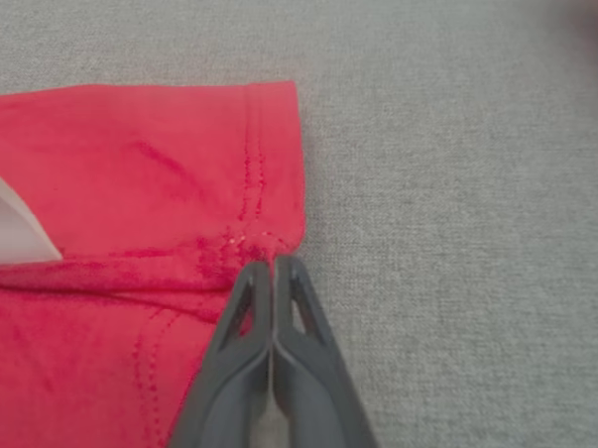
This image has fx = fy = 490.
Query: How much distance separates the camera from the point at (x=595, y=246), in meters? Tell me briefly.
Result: About 0.141 meters from the camera.
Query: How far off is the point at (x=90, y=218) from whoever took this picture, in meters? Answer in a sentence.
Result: The depth is 0.138 meters.
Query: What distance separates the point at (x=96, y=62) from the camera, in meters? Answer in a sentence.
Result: The camera is 0.226 meters from the point at (x=96, y=62).
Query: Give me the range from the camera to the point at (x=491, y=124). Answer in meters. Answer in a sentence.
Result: Its depth is about 0.174 meters.
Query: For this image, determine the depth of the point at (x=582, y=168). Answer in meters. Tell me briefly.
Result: 0.159 meters from the camera.
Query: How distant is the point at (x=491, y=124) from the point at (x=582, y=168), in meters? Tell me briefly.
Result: Around 0.032 meters, point to point.
